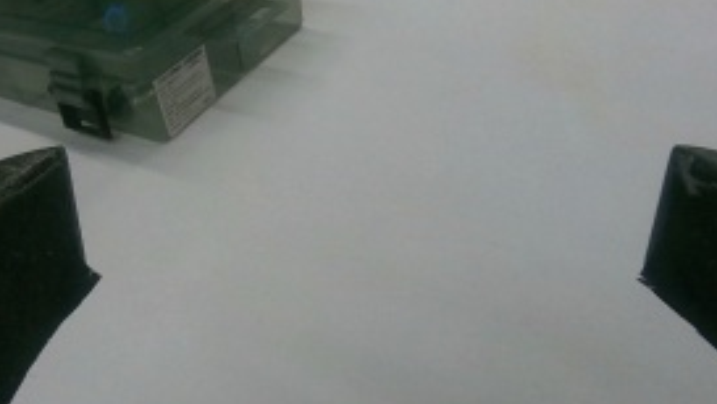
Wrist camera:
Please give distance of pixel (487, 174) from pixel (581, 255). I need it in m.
0.049 m
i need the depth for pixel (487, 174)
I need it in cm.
22.2 cm
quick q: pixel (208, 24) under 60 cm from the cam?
Yes
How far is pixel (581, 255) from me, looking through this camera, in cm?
18.8 cm
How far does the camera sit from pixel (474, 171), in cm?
22.3 cm
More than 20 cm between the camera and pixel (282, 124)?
Yes
